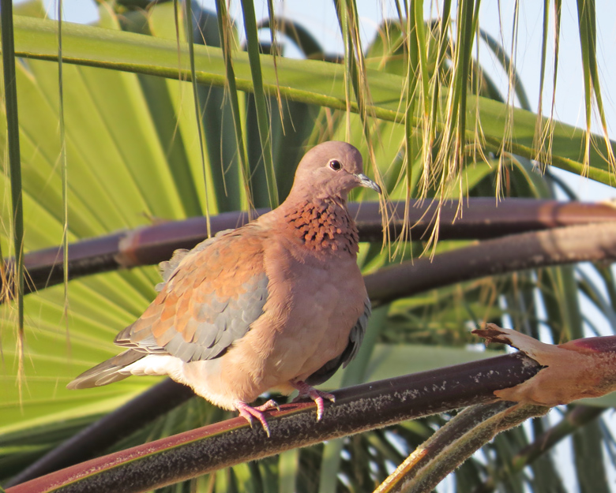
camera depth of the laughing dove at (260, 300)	22 in
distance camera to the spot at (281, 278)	22 in
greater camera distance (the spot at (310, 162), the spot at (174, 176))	the spot at (174, 176)
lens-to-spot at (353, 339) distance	23 in
